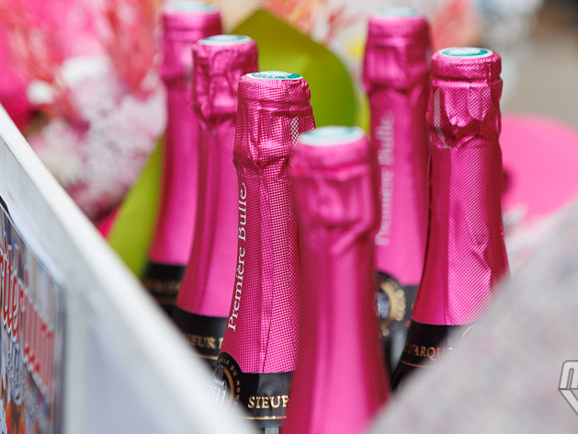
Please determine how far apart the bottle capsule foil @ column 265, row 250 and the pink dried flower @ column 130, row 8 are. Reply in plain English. Approximately 33.4 cm.
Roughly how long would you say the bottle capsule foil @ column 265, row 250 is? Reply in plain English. It's about 15.5 cm long.
